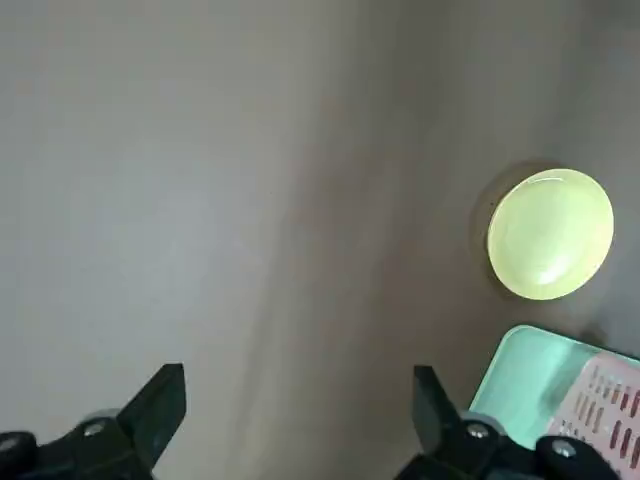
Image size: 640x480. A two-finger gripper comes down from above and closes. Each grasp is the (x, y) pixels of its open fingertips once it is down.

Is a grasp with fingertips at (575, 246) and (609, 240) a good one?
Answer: Yes

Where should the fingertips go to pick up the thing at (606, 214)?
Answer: [[560, 194], [572, 163]]

